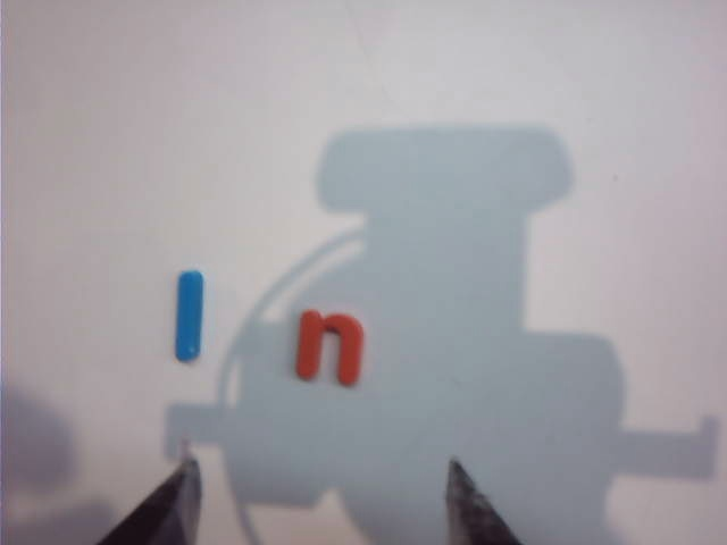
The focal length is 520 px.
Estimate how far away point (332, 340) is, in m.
0.179
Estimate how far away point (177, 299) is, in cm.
18.3
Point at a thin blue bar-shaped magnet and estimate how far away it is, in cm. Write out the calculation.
Pixel: (190, 288)
Edge pixels: (187, 360), (191, 271)
Size in the image = √((191 − 187)² + (360 − 271)²) = 89 px
Physical size ≈ 3.2 cm
Depth = focal length × physical size / size in the image = 520 × 3.2 / 89 = 18.7 cm
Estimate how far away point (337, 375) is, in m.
0.178
